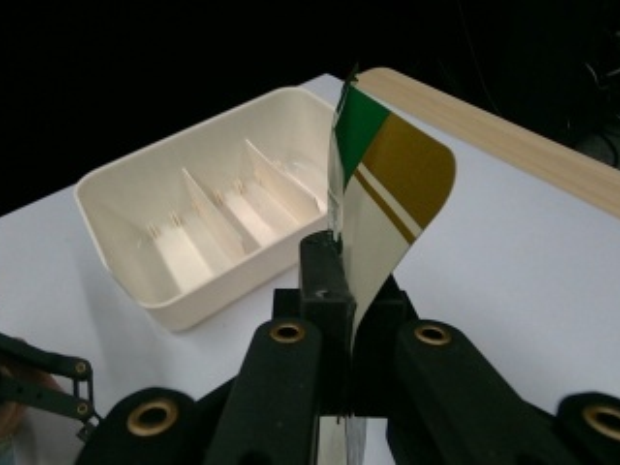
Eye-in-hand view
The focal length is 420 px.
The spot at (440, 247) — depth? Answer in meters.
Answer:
About 0.379m.
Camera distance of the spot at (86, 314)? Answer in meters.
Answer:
About 0.370m.
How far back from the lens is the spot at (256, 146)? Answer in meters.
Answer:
About 0.439m.
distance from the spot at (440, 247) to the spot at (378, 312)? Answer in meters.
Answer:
About 0.317m.
